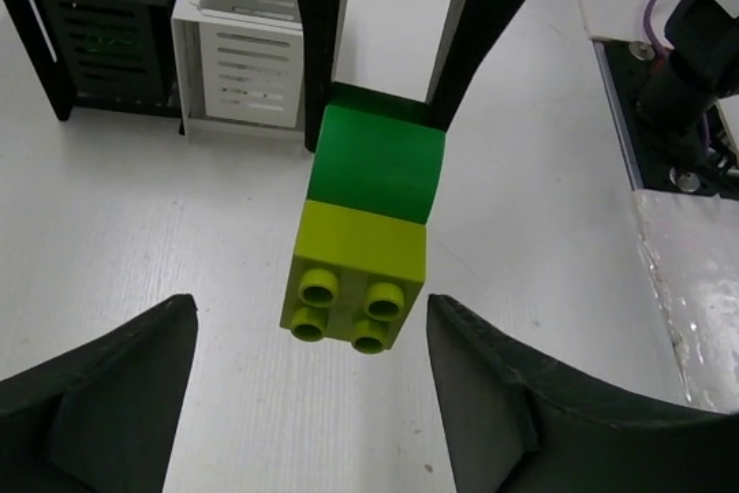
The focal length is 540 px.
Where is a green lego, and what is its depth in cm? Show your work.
Position in the image: (357, 275)
Opposite edges: (290, 266), (417, 293)
Span in the image = √((417 - 290)² + (293 - 266)²) = 130 px
Physical span ≈ 3.0 cm
Distance = focal length × physical span / span in the image = 540 × 3.0 / 130 = 12.5 cm
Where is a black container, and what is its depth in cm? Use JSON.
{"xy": [81, 2], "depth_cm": 34.6}
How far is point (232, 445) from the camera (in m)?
0.35
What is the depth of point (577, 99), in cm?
54.8
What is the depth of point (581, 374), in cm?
8.9
